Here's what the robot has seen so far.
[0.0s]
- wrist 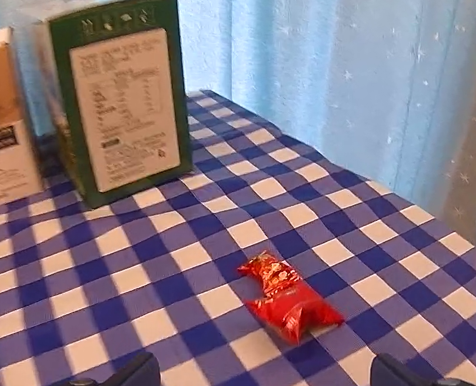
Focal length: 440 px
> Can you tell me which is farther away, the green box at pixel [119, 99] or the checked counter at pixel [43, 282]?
The green box.
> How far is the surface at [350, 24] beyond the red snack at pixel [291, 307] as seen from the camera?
18.9 in.
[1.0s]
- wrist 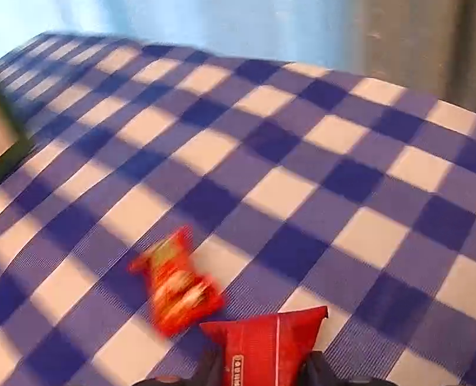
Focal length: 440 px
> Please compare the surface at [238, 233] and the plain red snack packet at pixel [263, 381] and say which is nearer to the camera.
The plain red snack packet at pixel [263, 381].
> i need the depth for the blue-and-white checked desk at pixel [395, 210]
8.3 in.
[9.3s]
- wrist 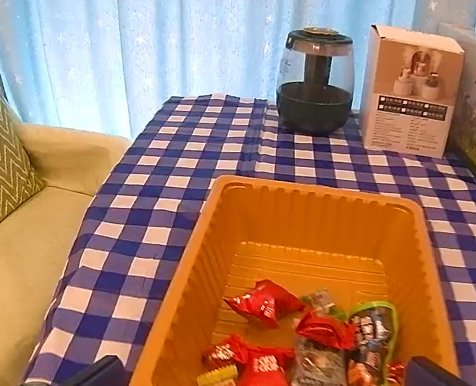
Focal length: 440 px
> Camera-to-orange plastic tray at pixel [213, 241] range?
15.7 in.
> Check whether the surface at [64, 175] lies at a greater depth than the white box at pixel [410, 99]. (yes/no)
Yes.
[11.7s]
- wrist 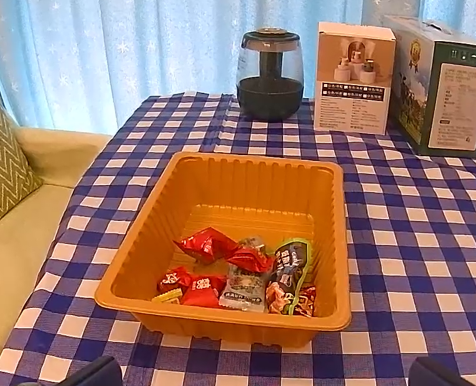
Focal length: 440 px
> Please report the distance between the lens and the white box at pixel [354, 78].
28.9 in.
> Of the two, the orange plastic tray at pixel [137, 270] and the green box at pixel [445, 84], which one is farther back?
The green box.
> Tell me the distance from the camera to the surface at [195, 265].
19.0 in.
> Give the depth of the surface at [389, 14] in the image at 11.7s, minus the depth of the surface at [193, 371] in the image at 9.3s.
20.8 in.
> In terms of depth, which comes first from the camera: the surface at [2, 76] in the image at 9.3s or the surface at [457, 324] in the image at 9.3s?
The surface at [457, 324] in the image at 9.3s.
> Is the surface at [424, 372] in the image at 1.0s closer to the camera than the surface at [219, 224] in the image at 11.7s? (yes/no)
Yes.
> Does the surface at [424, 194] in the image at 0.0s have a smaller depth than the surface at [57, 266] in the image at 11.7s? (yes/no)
No.
